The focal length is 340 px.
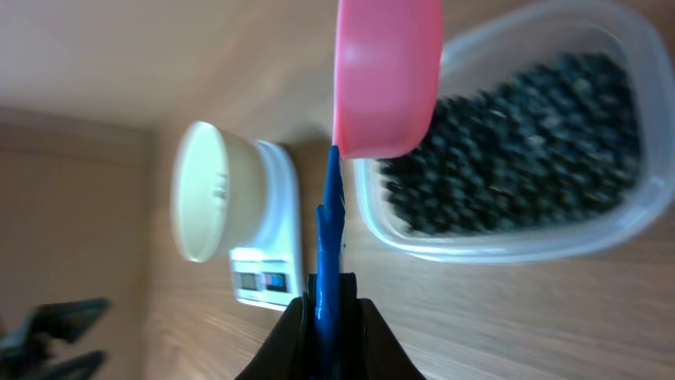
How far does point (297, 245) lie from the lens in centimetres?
40.4

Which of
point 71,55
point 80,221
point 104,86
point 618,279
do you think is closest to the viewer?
point 618,279

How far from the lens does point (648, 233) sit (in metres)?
0.178

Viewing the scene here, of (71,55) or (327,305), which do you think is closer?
(327,305)

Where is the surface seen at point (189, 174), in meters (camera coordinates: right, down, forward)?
(-0.201, -0.021, 0.476)

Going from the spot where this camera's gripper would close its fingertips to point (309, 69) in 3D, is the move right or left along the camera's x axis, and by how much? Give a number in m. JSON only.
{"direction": "left", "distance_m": 0.030}

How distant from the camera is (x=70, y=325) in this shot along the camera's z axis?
428 millimetres

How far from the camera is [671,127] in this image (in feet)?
0.465

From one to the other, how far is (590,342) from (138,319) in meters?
1.143

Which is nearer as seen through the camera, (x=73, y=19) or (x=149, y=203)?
(x=73, y=19)

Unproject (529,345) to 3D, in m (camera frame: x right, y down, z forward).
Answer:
(0.127, 0.101, 0.219)

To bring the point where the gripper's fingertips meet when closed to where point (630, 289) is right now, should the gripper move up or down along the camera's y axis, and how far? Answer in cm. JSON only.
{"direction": "down", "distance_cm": 1.9}

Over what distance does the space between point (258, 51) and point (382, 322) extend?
21.10 inches

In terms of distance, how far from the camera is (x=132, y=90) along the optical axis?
0.827 m

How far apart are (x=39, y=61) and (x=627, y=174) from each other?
0.942 meters

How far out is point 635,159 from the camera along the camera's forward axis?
0.504 feet

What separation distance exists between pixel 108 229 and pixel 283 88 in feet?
2.706

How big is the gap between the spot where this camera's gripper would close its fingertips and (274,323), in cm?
39.8

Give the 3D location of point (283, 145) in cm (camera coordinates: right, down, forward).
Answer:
(-6.9, -6.0, 46.4)

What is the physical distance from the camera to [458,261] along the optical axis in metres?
0.259

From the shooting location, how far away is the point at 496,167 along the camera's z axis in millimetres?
207

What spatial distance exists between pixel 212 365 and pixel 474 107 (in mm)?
620

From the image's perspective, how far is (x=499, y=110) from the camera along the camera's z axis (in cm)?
21.2

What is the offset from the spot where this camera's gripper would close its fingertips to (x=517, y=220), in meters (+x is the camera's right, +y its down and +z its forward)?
(0.103, -0.018, 0.096)

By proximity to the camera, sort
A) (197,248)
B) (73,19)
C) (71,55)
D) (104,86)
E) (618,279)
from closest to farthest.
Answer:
(618,279) → (197,248) → (73,19) → (71,55) → (104,86)

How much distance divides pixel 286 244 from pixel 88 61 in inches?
24.86

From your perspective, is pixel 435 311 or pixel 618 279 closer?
pixel 618 279
